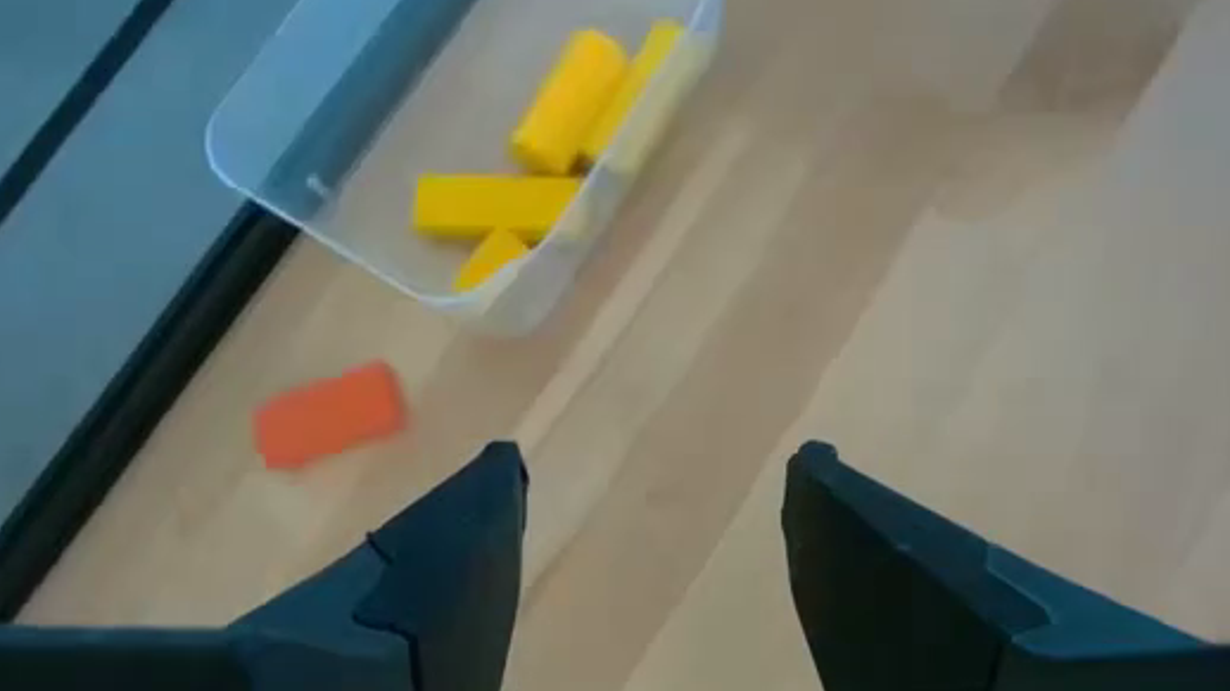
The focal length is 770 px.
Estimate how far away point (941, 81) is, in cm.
34.1
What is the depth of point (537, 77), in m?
0.374
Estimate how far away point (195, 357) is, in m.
0.360
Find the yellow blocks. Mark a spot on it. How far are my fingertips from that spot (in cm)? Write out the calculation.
Where the fingertips would meet: at (647, 490), depth ≈ 11.0 cm
Yellow blocks: at (549, 148), depth ≈ 32.9 cm
Ahead = object depth - fingertip depth = 32.9 - 11.0 = 21.9 cm
Right of the fingertips ≈ -2.1 cm
Down from the fingertips ≈ -10.8 cm
Distance = √(ahead² + right² + down²) = √(21.9² + (-2.1)² + (-10.8)²) = 24.5 cm
